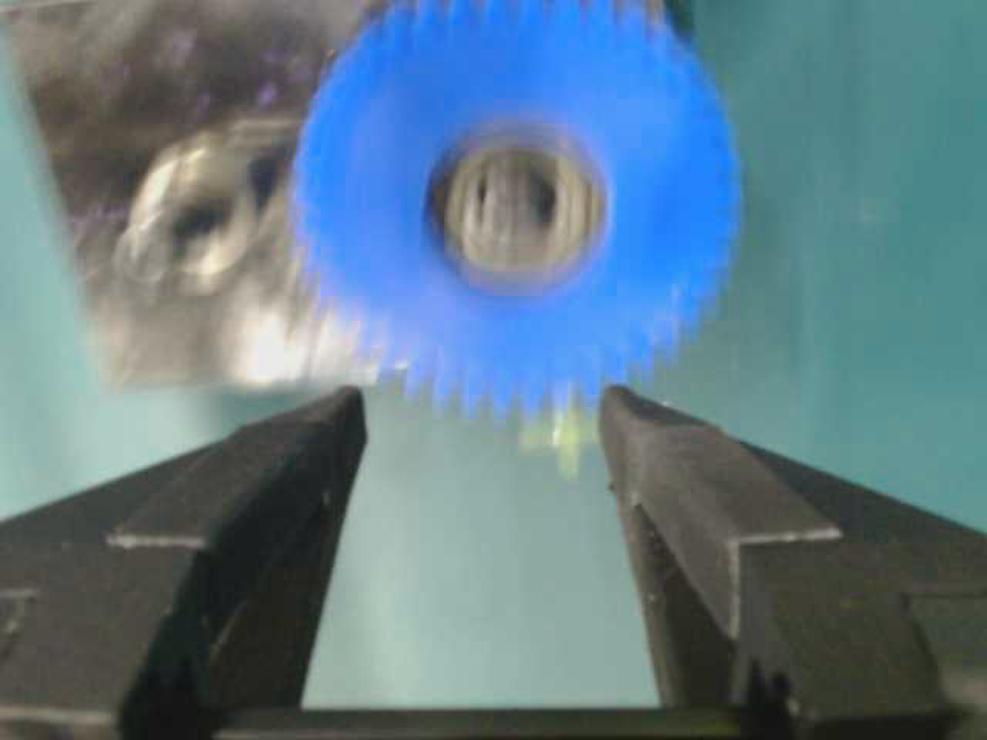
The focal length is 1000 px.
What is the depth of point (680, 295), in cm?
19.9
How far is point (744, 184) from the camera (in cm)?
26.4
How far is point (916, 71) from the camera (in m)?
0.251
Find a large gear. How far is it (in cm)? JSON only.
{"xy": [594, 80], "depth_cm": 18.3}
